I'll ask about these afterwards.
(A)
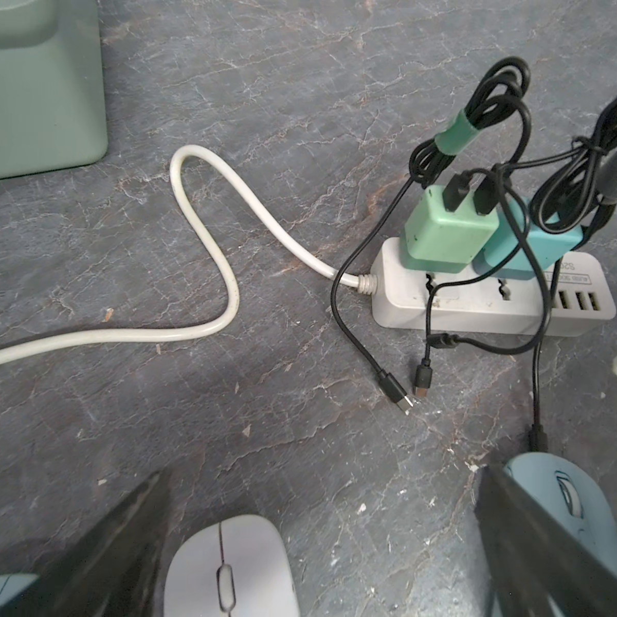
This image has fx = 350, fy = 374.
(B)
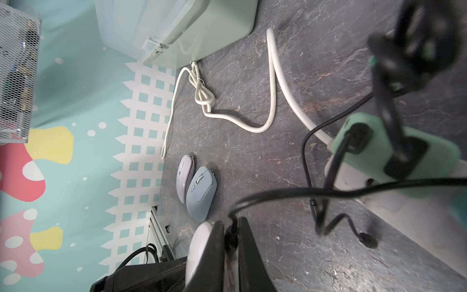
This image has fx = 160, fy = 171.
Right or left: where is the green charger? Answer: right
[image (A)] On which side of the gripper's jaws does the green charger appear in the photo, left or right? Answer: right
